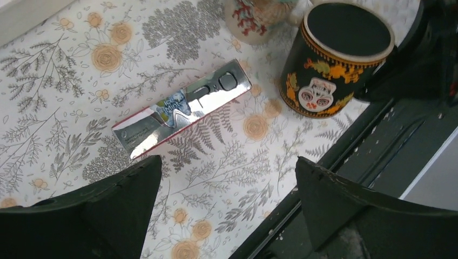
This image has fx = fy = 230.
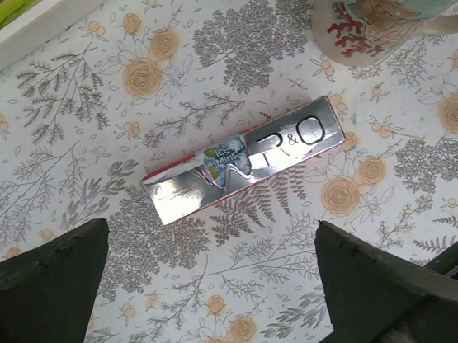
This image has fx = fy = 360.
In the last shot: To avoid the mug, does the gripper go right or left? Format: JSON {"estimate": "left"}
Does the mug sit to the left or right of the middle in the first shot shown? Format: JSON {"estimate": "right"}
